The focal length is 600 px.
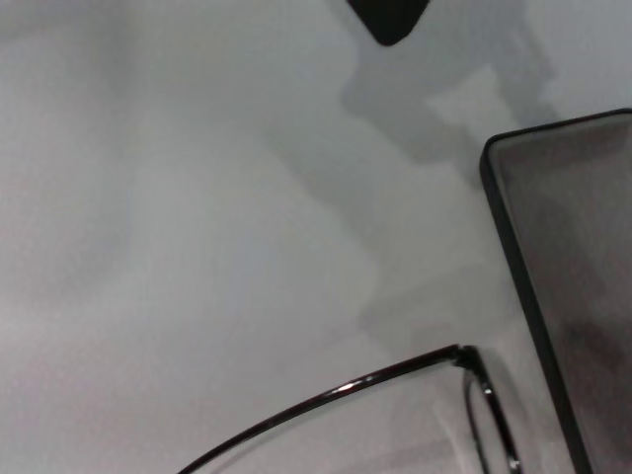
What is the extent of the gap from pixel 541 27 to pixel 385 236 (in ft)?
0.39

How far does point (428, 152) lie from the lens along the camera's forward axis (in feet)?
0.81

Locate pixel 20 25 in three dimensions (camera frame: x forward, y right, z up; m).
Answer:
(0.273, -0.137, 0.097)

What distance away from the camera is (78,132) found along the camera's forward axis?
0.26 metres

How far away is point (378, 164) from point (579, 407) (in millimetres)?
117

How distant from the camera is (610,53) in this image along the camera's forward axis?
0.848 ft

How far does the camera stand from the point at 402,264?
0.23 meters

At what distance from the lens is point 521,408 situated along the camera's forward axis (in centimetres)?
21.5

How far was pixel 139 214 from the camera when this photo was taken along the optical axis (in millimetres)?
244

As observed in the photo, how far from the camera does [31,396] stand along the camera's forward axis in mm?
222

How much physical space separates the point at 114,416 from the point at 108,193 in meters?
0.09

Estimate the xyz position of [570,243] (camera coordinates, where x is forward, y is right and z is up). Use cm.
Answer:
(23.0, 9.5, -0.2)

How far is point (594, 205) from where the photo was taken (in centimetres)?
23.5

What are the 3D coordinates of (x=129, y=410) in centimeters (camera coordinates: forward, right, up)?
(22.0, -7.0, -6.3)

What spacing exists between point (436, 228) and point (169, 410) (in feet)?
0.40

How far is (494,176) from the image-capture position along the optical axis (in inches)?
9.32

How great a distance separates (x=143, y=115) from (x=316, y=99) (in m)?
0.07

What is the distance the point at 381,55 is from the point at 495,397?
0.489 feet
